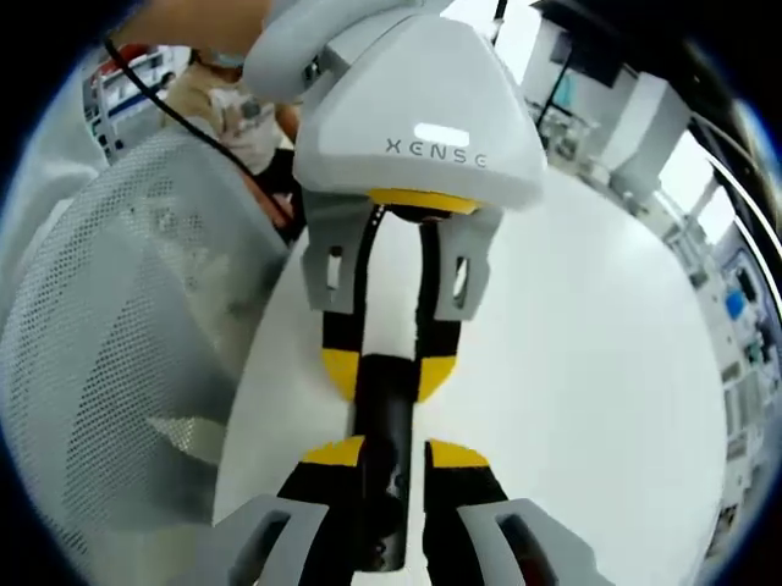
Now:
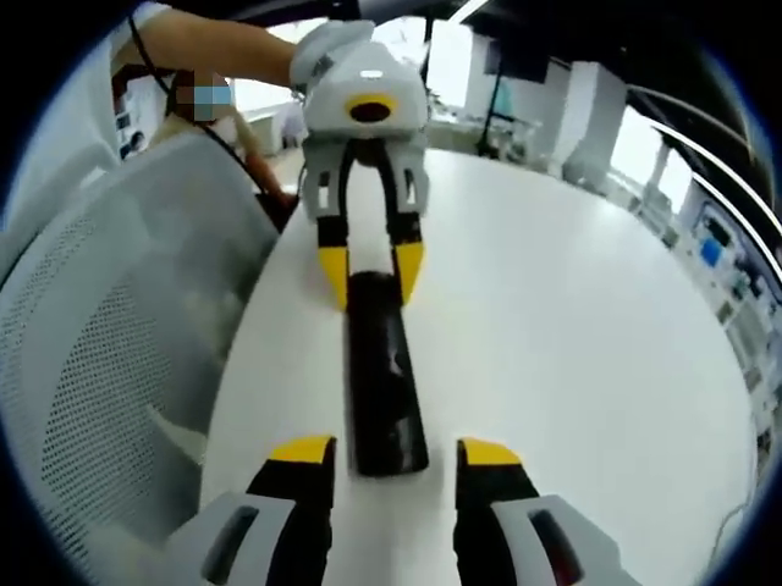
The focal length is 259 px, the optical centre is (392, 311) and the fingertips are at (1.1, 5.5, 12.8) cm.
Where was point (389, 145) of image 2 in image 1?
[442, 222]
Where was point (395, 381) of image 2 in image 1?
[390, 501]
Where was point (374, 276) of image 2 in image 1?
[391, 361]
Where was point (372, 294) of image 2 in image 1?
[384, 390]
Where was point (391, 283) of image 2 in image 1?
[408, 376]
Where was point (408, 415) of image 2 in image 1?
[396, 531]
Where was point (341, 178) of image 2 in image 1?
[361, 256]
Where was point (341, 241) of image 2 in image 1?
[352, 339]
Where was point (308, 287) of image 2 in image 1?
[312, 360]
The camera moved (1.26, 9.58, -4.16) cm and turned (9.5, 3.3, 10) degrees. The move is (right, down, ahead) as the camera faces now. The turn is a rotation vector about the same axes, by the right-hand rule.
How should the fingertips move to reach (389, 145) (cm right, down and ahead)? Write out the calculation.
Same point in image 1: (442, 222)
Lens distortion: too large to triangulate
Depth ≈ 16.3 cm
Right of the camera ≈ -0.2 cm
Down from the camera ≈ -12.3 cm
From the fingertips = (right, down, depth) − fingertips = (-0.2, -12.3, 16.3) − (1.1, 5.5, 12.8) = (-1.3, -17.8, 3.5) cm
Between the fingers? no
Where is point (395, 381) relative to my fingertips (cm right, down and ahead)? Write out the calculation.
Same point in image 1: (390, 501)
Lens distortion: too large to triangulate
Depth ≈ 14.8 cm
Right of the camera = (x − centre x) × depth ÷ focal length = (395 − 392) × 14.8 ÷ 259 = 0.2 cm
Down from the camera = (y − centre y) × depth ÷ focal length = (381 − 311) × 14.8 ÷ 259 = 4.0 cm
From the fingertips = (right, down, depth) − fingertips = (0.2, 4.0, 14.8) − (1.1, 5.5, 12.8) = (-0.9, -1.5, 2.0) cm
Between the fingers? no
